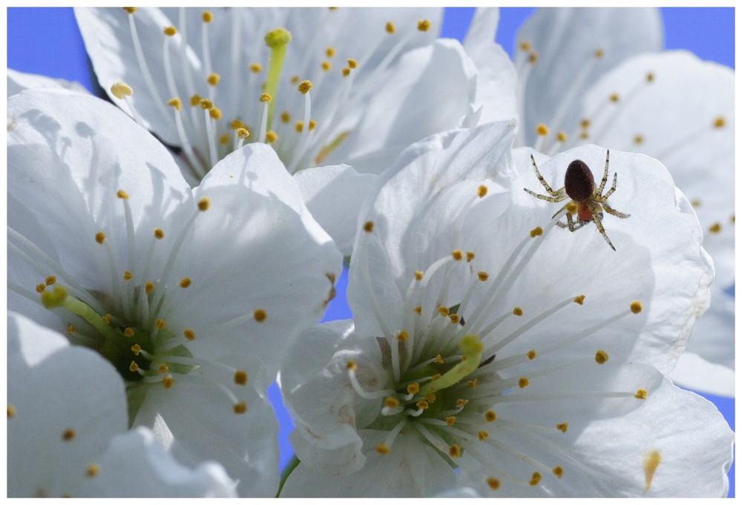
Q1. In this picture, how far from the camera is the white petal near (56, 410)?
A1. 9 centimetres

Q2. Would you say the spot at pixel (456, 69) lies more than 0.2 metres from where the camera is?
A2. nope

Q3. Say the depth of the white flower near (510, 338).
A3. 10 centimetres

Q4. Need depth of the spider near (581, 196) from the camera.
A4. 10 centimetres

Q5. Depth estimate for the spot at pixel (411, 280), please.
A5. 10 centimetres

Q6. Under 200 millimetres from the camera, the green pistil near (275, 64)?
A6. yep

